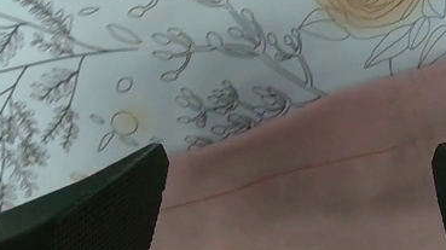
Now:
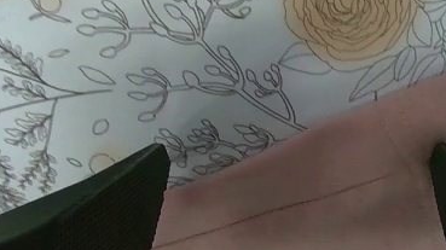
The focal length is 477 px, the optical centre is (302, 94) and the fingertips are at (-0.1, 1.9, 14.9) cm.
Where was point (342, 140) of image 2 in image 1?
[355, 112]
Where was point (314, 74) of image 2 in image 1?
[333, 40]
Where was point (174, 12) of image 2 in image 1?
out of view
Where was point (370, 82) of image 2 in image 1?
[385, 50]
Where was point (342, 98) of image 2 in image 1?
[358, 64]
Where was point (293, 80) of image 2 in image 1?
[312, 45]
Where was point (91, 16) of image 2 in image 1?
out of view
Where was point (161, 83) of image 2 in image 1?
[185, 44]
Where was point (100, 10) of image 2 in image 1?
out of view
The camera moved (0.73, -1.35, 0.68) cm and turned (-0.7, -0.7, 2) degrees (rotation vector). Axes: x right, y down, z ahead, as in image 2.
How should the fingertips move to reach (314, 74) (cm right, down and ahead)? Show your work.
Same point in image 1: (333, 40)
Lens distortion: small
Corrected for the turn = (333, 40) rotated by (0.7, 0.7, -2) degrees = (337, 33)
Shift in y = 33 - 74 = -41 px
Pixels from centre = 33 - 94 = -61 px
Depth = (focal length × move down - pixels from centre × move ahead) / shift = (477 × (-1.35) - (-61) × 0.68) / (-41) = (-643.95 - (-41.48)) / (-41) = -602.47 / (-41) = 14.7 cm
Right of the camera = (x - centre x) × depth / focal length = (314 - 302) × 14.7 / 477 = 0.4 cm
Down from the camera = (y - centre y) × depth / focal length = (74 - 94) × 14.7 / 477 = -0.6 cm
From the fingertips = (right, down, depth) - fingertips = (0.4, -0.6, 14.7) - (-0.1, 1.9, 14.9) = (0.5, -2.5, -0.2) cm
Between the fingers? no
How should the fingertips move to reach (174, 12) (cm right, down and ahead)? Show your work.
Same point in image 1: out of view, so can't triangulate
Depth ≈ 14.2 cm
Right of the camera = (x - centre x) × depth / focal length = (174 - 302) × 14.2 / 477 = -3.8 cm
Down from the camera = (y - centre y) × depth / focal length = (12 - 94) × 14.2 / 477 = -2.4 cm
From the fingertips = (right, down, depth) - fingertips = (-3.8, -2.4, 14.2) - (-0.1, 1.9, 14.9) = (-3.7, -4.3, -0.7) cm
Between the fingers? no
